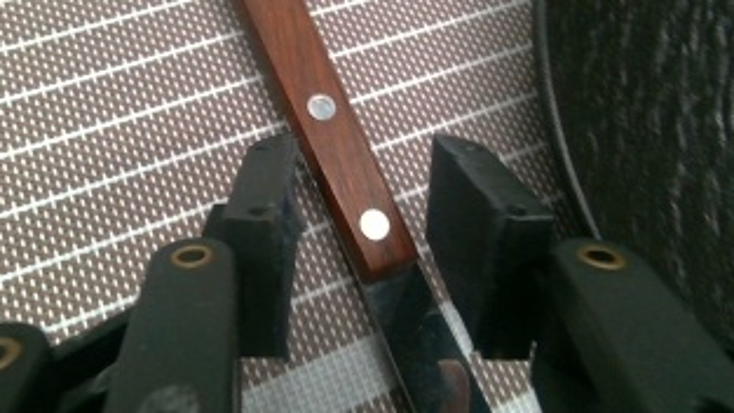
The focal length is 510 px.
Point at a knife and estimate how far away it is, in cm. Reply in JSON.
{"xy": [451, 411], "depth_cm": 9.7}
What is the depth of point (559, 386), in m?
0.07
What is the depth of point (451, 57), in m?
0.13
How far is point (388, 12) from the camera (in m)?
0.13
